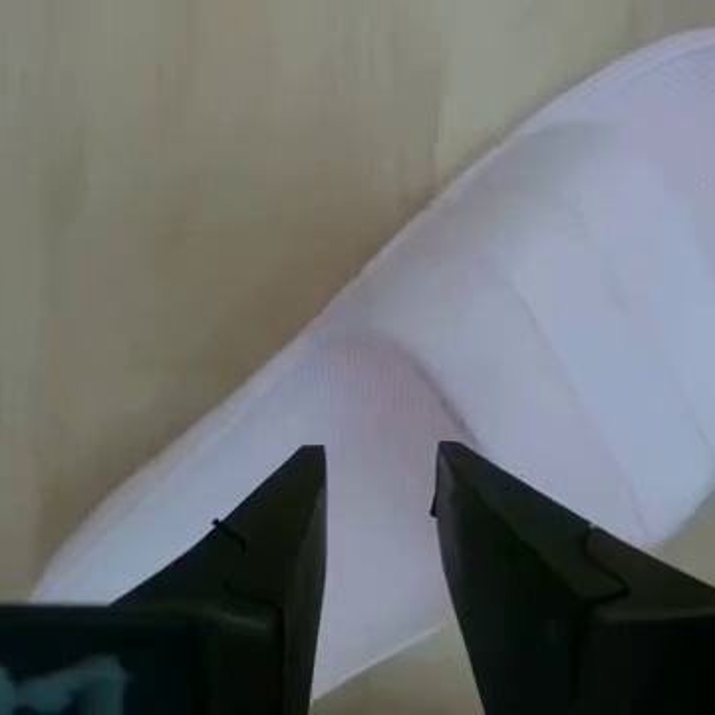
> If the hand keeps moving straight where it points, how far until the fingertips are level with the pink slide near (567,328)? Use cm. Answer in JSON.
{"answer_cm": 5.4}
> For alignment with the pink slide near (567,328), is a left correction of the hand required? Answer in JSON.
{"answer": false}
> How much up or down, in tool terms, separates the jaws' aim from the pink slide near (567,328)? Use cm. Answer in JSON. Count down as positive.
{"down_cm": -0.8}
